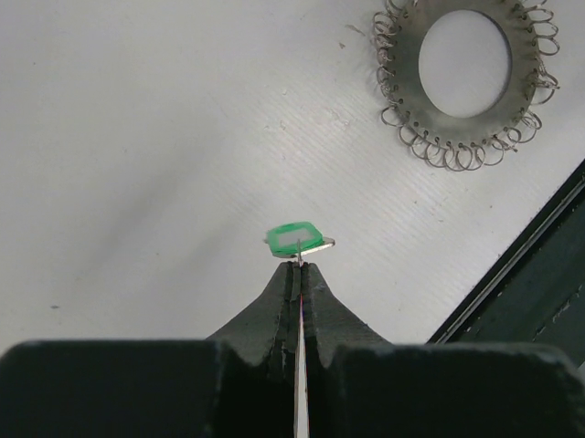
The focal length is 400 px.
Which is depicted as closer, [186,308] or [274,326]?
[274,326]

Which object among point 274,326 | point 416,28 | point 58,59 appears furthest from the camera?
point 416,28

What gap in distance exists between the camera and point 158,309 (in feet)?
1.08

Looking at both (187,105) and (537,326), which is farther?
(537,326)

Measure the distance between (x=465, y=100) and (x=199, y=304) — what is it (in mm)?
282

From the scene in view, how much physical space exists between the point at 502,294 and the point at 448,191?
0.12 m

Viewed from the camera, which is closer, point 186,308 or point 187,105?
point 187,105

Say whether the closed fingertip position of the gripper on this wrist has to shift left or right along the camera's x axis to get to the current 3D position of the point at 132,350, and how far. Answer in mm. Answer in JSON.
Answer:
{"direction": "left", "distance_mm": 17}

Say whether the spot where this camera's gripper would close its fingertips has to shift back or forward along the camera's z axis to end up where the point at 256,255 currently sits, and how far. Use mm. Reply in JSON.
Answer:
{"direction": "forward", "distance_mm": 183}

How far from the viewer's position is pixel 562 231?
1.201 ft

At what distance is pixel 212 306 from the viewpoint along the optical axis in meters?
0.34

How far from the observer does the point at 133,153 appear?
0.31 meters

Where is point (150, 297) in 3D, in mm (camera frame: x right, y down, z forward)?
(-116, 65, 328)

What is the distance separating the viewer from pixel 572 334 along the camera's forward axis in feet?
1.26

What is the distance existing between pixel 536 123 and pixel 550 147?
0.03 meters

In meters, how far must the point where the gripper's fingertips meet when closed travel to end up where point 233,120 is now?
0.20

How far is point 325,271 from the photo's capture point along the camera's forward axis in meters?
0.34

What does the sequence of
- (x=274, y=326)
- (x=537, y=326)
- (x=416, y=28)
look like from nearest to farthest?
(x=274, y=326)
(x=416, y=28)
(x=537, y=326)

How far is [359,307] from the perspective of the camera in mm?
350

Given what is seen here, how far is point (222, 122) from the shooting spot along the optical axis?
311mm

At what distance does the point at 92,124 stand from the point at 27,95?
0.05 metres

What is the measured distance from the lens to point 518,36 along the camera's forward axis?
32.6cm

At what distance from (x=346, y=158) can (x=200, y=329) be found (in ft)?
0.62

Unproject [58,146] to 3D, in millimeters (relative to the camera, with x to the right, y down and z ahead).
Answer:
(-174, -54, 301)

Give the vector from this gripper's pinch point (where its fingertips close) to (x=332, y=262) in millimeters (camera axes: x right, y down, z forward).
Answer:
(30, 18, 191)

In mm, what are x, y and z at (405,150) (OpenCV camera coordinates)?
(95, -58, 332)

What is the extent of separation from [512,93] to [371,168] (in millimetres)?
139
